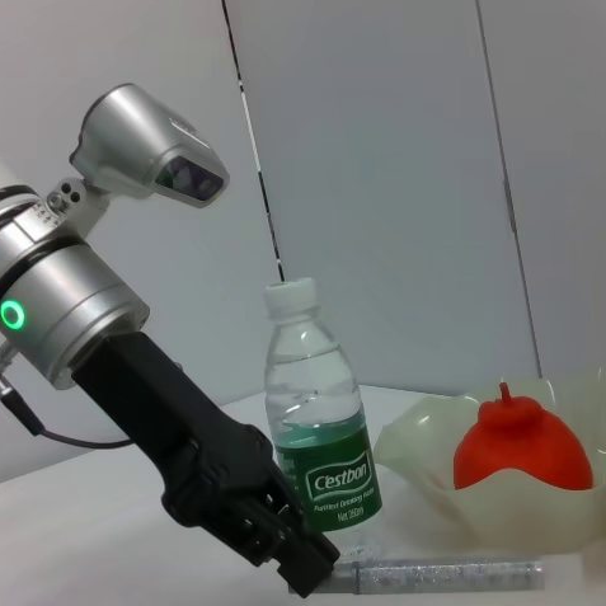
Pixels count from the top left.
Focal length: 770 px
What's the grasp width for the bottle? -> 2.2 inches
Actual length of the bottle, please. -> 5.8 inches
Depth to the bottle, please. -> 17.7 inches
